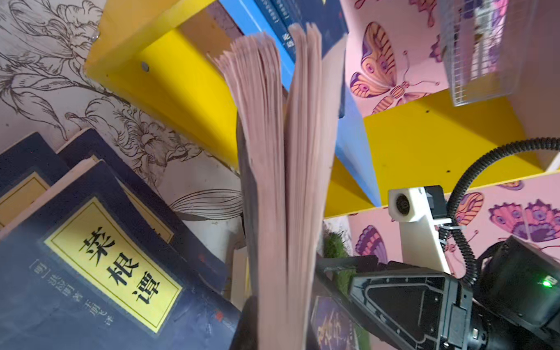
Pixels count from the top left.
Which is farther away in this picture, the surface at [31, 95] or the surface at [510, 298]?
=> The surface at [510, 298]
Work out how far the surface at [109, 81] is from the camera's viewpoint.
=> About 22.9 centimeters
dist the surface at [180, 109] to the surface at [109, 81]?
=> About 7.7 centimeters
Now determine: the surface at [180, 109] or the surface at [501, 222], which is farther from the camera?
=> The surface at [501, 222]
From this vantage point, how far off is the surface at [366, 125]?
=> About 63.1 centimeters
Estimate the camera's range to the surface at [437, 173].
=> About 52.9 centimeters
